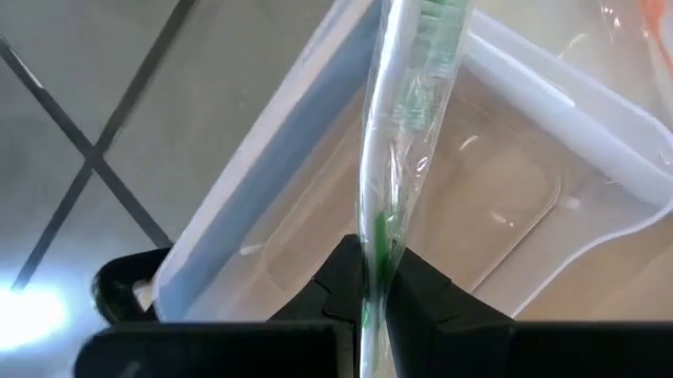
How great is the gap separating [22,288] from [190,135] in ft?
4.068

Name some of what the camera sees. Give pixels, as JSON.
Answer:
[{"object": "wrapped green-and-clear toothbrush", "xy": [405, 137]}]

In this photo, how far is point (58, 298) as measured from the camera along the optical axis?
1551mm

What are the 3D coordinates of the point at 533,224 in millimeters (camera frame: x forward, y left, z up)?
(187, -107, -18)

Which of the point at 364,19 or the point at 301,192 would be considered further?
the point at 301,192

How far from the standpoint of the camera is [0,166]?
1.682 metres

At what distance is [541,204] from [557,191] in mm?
11

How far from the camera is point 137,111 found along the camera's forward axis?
1.378m

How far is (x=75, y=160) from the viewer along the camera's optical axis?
1504 mm

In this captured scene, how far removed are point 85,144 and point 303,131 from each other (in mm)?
1690

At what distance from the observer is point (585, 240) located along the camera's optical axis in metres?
0.180

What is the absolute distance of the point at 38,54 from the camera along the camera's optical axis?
5.197 feet

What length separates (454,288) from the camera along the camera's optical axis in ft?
0.235

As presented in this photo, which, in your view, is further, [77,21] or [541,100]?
[77,21]

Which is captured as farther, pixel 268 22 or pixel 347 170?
pixel 268 22

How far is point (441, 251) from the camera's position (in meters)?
0.204

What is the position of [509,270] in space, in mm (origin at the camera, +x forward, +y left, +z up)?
(192, -96, -44)

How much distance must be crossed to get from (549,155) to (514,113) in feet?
0.097
